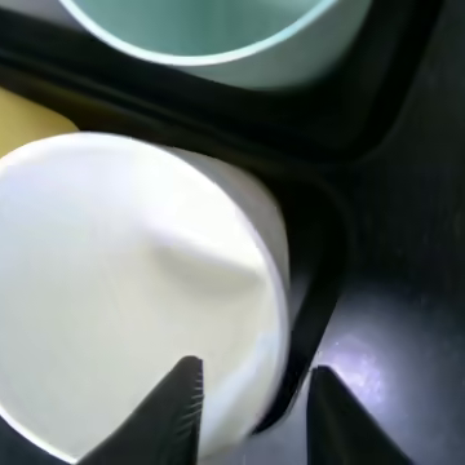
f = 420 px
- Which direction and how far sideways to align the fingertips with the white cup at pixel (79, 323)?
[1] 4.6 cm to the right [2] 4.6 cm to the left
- [2] 4.6 cm to the left
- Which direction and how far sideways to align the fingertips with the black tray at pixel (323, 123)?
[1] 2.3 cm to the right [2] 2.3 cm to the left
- [1] 2.3 cm to the right
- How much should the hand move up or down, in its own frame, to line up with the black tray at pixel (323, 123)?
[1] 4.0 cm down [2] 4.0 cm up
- [2] 4.0 cm up
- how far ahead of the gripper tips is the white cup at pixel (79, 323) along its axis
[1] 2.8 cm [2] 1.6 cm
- [2] 1.6 cm
